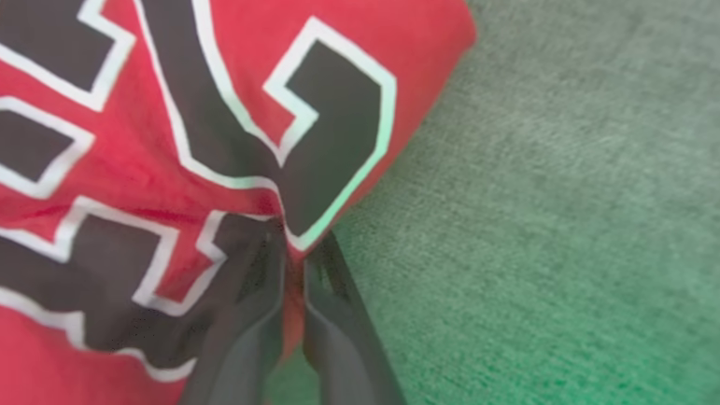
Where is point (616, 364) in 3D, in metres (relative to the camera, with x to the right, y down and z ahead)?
(0.042, 0.027, 0.088)

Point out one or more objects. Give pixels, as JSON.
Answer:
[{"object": "black number", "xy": [219, 133]}]

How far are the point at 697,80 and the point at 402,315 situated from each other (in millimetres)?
64

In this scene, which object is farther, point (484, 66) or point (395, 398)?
point (484, 66)

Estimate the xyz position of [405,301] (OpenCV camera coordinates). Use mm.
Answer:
(8, 19, 94)

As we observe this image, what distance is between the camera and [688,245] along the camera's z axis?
0.277ft

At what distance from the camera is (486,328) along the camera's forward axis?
9.2cm

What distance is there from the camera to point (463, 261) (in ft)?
0.30

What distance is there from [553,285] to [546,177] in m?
0.02

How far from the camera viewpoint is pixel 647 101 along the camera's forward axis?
0.275ft

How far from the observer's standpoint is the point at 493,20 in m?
0.09

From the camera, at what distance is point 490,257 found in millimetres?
90

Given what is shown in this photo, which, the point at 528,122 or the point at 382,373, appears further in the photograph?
the point at 528,122

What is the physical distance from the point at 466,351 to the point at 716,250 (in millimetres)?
43

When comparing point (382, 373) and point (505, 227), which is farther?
point (505, 227)

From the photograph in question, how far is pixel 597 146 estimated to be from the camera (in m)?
0.09

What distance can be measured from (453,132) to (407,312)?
0.116 ft

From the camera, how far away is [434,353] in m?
0.09
